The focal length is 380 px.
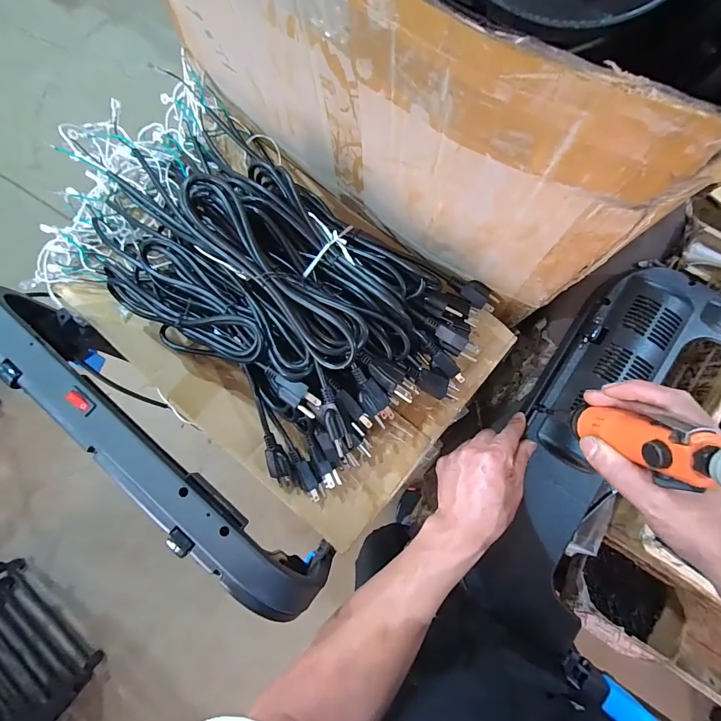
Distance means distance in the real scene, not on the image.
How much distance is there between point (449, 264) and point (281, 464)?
0.309 m

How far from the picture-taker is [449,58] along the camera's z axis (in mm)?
231

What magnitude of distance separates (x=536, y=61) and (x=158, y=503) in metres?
0.417

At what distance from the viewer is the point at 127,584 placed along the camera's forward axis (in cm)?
139.6

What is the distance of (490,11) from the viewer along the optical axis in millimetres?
192

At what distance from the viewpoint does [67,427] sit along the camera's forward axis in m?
0.347

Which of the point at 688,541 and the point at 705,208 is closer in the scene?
the point at 688,541

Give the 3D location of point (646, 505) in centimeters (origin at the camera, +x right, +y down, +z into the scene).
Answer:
(21.7, 11.0, 28.6)

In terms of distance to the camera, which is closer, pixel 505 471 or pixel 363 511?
pixel 505 471

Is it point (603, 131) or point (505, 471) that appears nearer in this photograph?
point (603, 131)

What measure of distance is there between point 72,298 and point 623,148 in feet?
2.017

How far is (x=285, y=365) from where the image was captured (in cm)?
38.1

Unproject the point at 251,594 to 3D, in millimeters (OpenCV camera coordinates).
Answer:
(-96, 207, 333)

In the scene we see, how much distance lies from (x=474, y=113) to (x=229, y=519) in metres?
0.370

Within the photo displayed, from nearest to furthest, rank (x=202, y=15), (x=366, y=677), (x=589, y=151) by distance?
(x=589, y=151) → (x=366, y=677) → (x=202, y=15)

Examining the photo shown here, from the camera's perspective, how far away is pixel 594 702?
1.287 feet

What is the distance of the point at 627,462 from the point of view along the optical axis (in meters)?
0.299

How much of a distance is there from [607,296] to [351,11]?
422 mm

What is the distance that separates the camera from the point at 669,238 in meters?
0.557

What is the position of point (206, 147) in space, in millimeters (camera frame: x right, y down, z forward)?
(-190, -263, 466)

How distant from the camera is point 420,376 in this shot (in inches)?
16.09

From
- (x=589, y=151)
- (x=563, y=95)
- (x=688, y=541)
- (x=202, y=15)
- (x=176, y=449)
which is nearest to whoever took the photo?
(x=563, y=95)

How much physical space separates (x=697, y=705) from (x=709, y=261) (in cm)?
132.3
